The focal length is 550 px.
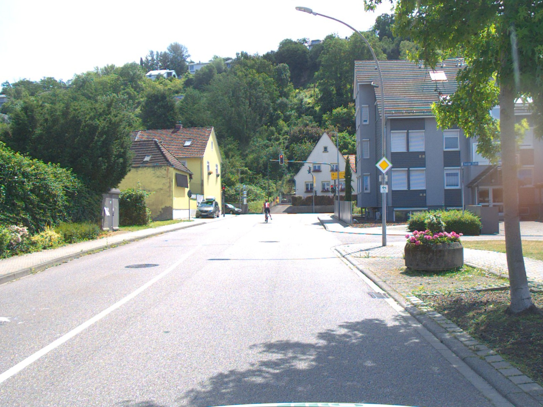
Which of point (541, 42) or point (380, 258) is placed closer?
point (541, 42)

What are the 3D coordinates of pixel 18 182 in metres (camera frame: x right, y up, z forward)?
(-8.20, 0.65, 18.12)

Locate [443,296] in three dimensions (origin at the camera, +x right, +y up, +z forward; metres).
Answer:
(2.73, -1.41, 8.65)

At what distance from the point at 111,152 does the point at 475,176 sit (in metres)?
25.3

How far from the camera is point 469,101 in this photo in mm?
8340

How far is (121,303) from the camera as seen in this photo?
340 inches

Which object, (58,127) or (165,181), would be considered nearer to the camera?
(58,127)

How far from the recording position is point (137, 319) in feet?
24.1

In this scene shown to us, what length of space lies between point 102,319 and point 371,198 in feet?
125

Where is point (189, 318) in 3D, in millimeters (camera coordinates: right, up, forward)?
(-1085, -1458, 7336)

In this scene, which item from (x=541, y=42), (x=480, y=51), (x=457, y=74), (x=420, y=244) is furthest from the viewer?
(x=420, y=244)

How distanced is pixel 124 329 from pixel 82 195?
18.8 metres

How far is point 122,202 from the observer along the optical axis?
32793 millimetres

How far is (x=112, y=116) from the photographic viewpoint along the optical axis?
2687cm

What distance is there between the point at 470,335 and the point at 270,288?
4.23 metres

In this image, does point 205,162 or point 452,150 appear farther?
point 205,162

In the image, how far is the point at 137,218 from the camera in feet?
109

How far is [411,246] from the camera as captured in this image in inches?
441

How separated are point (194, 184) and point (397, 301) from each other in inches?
2054

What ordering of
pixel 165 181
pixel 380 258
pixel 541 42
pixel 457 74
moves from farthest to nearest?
pixel 165 181 > pixel 380 258 > pixel 457 74 > pixel 541 42

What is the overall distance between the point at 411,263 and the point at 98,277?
671cm

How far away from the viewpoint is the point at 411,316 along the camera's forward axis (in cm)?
741

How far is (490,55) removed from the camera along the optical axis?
705 centimetres
